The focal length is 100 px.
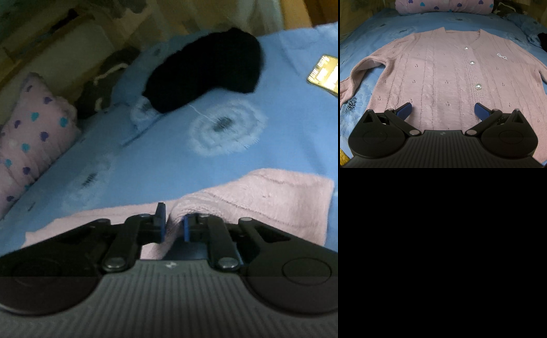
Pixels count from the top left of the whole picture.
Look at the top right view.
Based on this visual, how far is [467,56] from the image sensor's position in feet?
0.789

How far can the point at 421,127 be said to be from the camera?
0.429 ft

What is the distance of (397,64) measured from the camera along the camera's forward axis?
0.233 m

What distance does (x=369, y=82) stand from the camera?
0.649 feet

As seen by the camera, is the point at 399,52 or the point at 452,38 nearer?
the point at 399,52

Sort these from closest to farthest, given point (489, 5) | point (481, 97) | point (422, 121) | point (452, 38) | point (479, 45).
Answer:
point (422, 121), point (481, 97), point (479, 45), point (452, 38), point (489, 5)

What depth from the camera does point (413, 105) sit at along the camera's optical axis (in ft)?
0.520

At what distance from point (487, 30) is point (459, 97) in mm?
404

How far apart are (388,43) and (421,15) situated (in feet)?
1.639

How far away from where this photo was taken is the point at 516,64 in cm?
21.7

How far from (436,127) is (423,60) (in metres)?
0.167

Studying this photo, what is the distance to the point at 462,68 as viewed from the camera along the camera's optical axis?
215 millimetres

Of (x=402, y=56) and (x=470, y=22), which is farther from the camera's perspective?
(x=470, y=22)

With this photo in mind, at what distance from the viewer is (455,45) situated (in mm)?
281

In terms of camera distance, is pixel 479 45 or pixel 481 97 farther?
pixel 479 45

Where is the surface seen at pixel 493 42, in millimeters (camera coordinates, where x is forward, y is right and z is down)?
(299, 180, -141)

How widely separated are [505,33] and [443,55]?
39.5cm

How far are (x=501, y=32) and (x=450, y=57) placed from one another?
1.185ft

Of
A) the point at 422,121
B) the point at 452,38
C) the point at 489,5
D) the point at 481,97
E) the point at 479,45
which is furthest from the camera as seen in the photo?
the point at 489,5

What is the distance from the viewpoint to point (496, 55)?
24.5cm

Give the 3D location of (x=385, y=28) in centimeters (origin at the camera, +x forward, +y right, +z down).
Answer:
(48.3, -38.6, -35.0)

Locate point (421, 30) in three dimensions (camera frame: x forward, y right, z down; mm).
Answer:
(388, -100, -234)

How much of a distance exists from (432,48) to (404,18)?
581 millimetres
